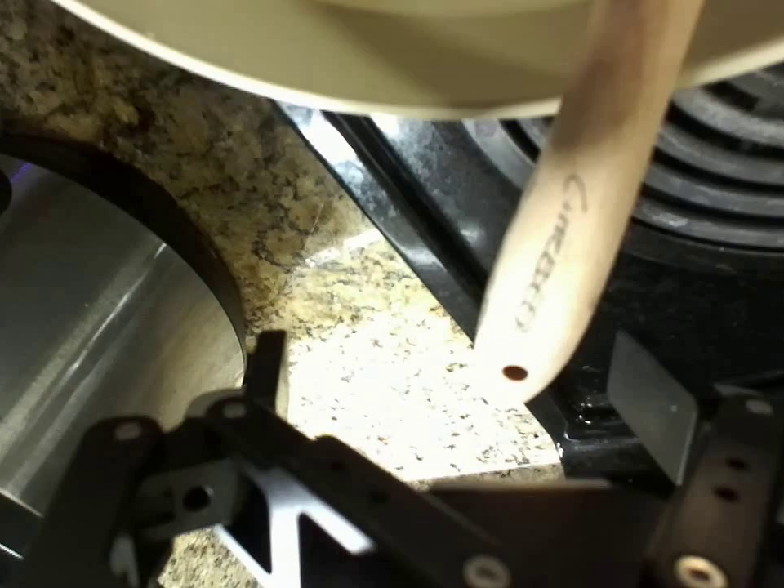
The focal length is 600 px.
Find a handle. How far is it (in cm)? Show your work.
Location: (562, 239)
Edge pixels: (535, 170), (633, 208)
Size in pixels = √((633 - 535)² + (208 - 170)²) = 105 px
True size ≈ 1.8 cm
Depth = focal length × true size / size in pixels = 600 × 1.8 / 105 = 10.3 cm
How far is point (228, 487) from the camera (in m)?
0.115
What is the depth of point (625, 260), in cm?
22.3
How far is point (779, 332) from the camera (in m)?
0.228
